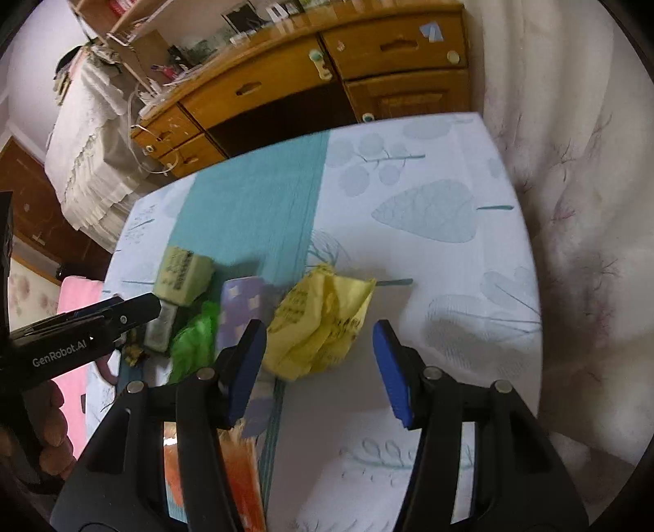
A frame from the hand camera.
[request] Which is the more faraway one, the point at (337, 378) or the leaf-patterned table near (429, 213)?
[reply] the leaf-patterned table near (429, 213)
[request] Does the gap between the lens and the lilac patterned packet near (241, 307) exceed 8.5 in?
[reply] no
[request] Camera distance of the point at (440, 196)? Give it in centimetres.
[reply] about 18.4 cm
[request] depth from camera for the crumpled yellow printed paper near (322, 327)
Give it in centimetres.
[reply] about 14.1 cm
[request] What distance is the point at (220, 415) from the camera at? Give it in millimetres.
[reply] about 62 mm
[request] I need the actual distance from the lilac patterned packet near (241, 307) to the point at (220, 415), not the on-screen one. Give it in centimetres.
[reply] about 11.1 cm
